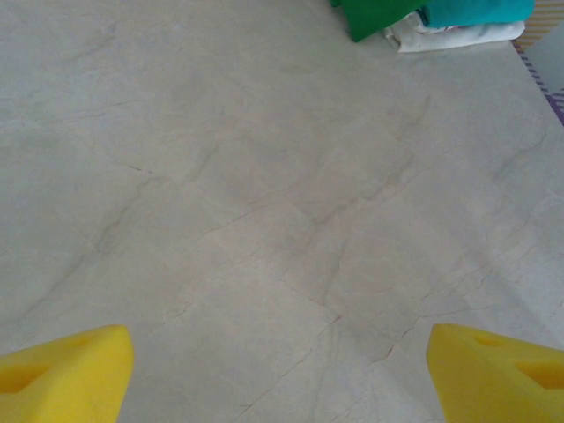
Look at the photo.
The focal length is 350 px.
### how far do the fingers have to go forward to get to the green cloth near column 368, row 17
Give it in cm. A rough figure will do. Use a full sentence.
The fingertips would draw level with the green cloth near column 368, row 17 after a forward move of 37 cm.

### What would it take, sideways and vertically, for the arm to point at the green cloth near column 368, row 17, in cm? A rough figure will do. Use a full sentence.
Aligning the claw with the green cloth near column 368, row 17 in the gripper's frame takes 10 cm right and 10 cm up.

